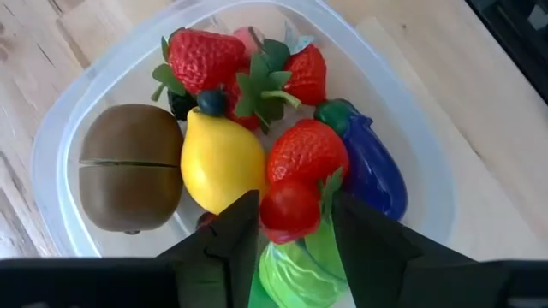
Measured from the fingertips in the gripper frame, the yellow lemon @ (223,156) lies 1.3 in to the left, 0.5 in up and 0.8 in forward.
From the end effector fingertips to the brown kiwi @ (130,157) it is 3.1 in.
